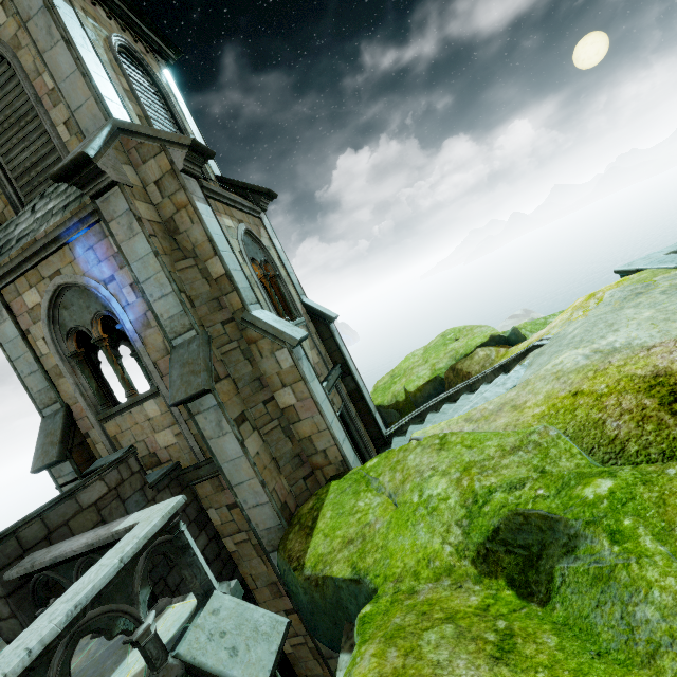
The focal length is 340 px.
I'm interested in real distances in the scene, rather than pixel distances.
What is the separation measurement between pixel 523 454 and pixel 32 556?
6789 mm

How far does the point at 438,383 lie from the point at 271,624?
367 inches

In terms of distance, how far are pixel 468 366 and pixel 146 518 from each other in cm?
996

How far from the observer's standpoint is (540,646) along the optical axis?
280 centimetres

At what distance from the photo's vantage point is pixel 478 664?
107 inches

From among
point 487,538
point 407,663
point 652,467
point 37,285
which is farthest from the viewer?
point 37,285

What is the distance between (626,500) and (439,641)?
82.0 inches

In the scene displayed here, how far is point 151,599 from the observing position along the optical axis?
14.1 feet

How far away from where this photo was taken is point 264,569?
7.94 m

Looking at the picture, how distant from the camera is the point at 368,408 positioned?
1187cm

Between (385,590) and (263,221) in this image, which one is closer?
(385,590)

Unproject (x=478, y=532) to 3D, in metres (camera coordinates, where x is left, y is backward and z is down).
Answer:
(-1.63, -3.93, 2.26)

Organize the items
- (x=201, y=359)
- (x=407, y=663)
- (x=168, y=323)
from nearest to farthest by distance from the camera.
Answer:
(x=407, y=663) → (x=201, y=359) → (x=168, y=323)

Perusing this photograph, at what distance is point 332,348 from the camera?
38.6 feet

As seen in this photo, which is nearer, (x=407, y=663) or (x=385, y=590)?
(x=407, y=663)

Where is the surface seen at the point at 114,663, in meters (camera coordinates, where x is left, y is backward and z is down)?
(2.50, -3.78, 3.63)

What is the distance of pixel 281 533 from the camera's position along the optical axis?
7.06 meters

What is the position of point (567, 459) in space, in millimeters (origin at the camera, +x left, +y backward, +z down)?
(-2756, -4074, 1458)

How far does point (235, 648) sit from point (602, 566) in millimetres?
3633

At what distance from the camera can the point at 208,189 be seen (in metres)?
8.27

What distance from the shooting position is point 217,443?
696cm

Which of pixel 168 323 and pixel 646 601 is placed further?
pixel 168 323

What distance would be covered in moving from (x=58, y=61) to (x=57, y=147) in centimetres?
174
